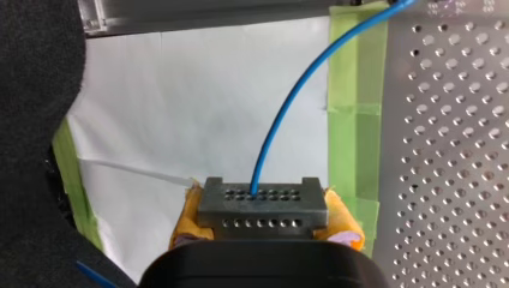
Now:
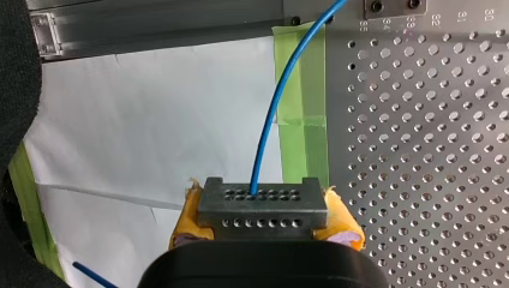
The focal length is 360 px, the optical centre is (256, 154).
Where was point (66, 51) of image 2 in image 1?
[110, 26]
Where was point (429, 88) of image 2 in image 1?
[500, 79]
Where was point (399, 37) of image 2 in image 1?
[472, 23]
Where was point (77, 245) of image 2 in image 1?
[115, 219]
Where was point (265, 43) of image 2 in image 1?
[320, 24]
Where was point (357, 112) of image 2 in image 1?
[416, 102]
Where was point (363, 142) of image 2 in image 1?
[420, 134]
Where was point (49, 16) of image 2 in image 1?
out of view
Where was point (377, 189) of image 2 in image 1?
[431, 184]
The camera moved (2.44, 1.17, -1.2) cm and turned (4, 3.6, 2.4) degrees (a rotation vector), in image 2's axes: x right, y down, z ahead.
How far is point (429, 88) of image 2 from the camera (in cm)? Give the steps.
Match in image 1: (500, 79)
Lens distortion: small
With the camera's turn undone = (500, 79) rotated by (-4, -3.6, -2.4) degrees = (463, 98)
Parallax in x = 463 - 429 = 34 px
Pixels from centre = 463 - 256 = 207 px
Depth = (focal length * move right - pixels from centre * move ahead) / parallax = (360 * 2.44 - 207 * (-1.2)) / 34 = (878.4 - (-248.4)) / 34 = 1126.8 / 34 = 33.1 cm
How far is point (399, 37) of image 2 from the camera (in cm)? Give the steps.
Match in image 1: (472, 23)
Lens distortion: small
With the camera's turn undone = (472, 23) rotated by (-4, -3.6, -2.4) degrees = (433, 47)
Parallax in x = 433 - 399 = 34 px
Pixels from centre = 433 - 256 = 177 px
Depth = (focal length * move right - pixels from centre * move ahead) / parallax = (360 * 2.44 - 177 * (-1.2)) / 34 = (878.4 - (-212.4)) / 34 = 1090.8 / 34 = 32.1 cm
